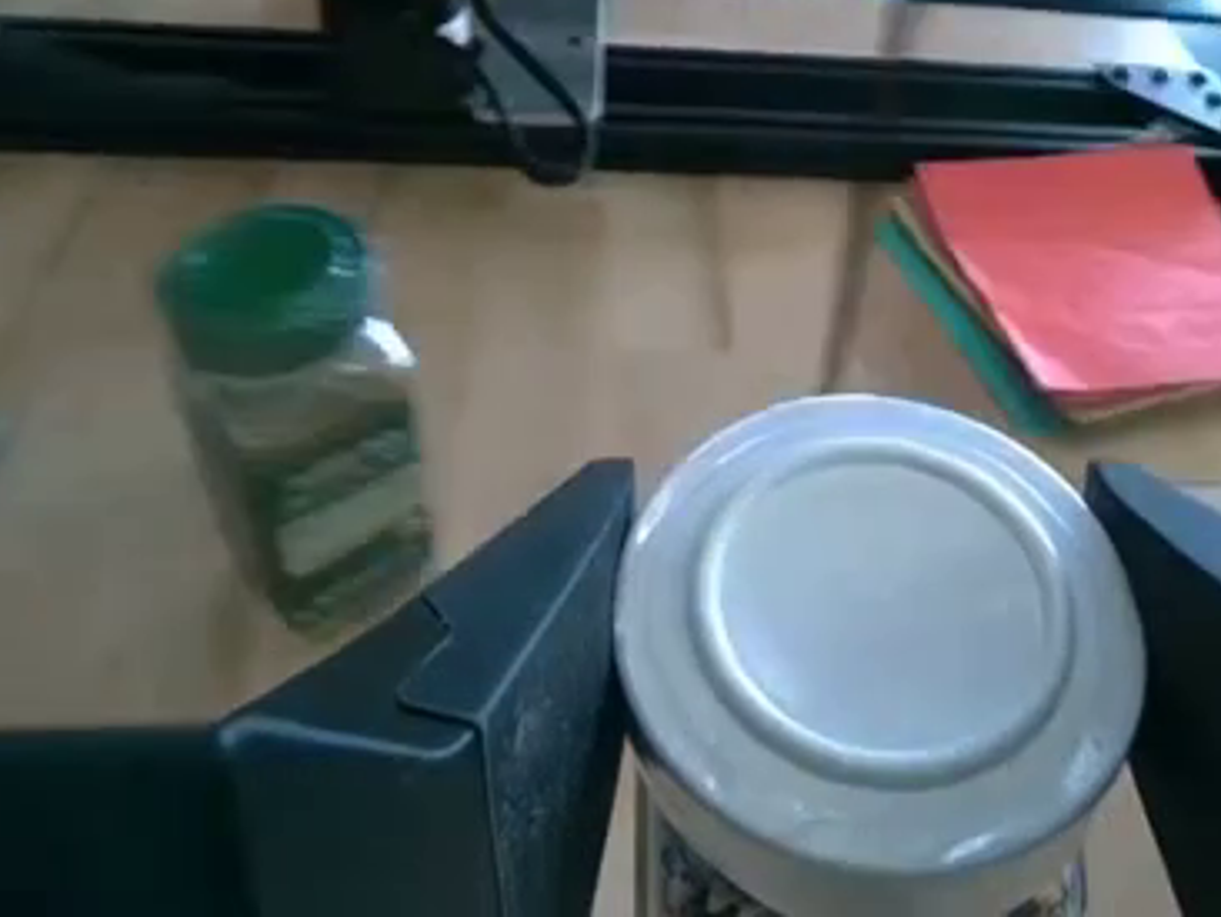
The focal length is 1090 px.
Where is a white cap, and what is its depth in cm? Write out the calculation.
Pixel: (879, 628)
Opposite edges: (618, 656), (1142, 656)
Size in pixels = 1142 − 618 = 524 px
Real size ≈ 4.2 cm
Depth = focal length × real size / size in pixels = 1090 × 4.2 / 524 = 8.7 cm
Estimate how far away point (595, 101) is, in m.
0.450
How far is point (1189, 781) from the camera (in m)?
0.080
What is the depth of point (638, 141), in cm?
45.2
